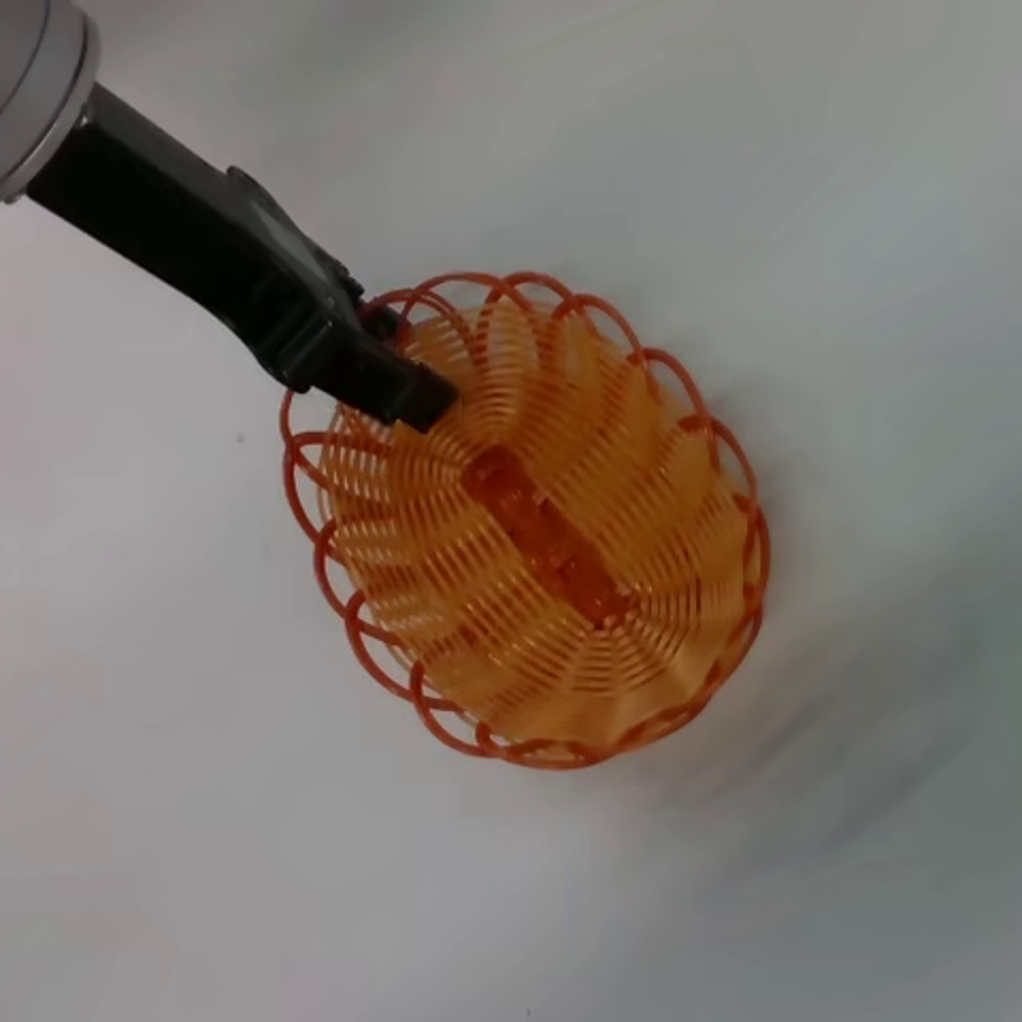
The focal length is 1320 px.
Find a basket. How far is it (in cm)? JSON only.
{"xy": [556, 573], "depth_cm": 33.5}
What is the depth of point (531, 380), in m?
0.342
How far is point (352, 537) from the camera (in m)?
0.339
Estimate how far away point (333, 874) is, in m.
0.370
